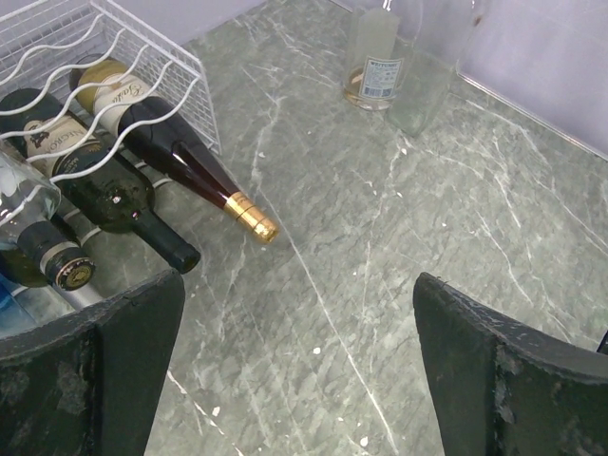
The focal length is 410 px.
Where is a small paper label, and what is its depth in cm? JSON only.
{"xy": [381, 73], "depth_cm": 54.7}
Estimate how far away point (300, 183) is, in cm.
52.6
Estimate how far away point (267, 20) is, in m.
0.70
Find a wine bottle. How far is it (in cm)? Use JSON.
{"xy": [165, 142], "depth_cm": 47.0}
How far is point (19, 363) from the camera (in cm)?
6.5
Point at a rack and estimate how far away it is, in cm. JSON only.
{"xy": [20, 52], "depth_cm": 45.3}
